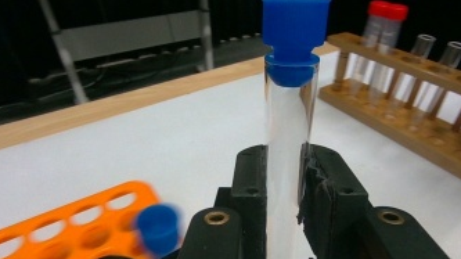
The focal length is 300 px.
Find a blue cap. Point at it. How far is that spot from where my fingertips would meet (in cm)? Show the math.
Where the fingertips would meet: at (283, 181), depth ≈ 11.4 cm
Blue cap: at (157, 222), depth ≈ 10.7 cm
Forward = object depth − fingertip depth = 10.7 − 11.4 = -0.7 cm
Right of the fingertips ≈ -4.5 cm
Down from the fingertips ≈ 1.4 cm
Straight-line distance = √(forward² + right² + down²) = √((-0.7)² + (-4.5)² + 1.4²) = 4.8 cm
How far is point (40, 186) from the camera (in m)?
0.28
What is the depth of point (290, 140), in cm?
7.5
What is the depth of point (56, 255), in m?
0.17
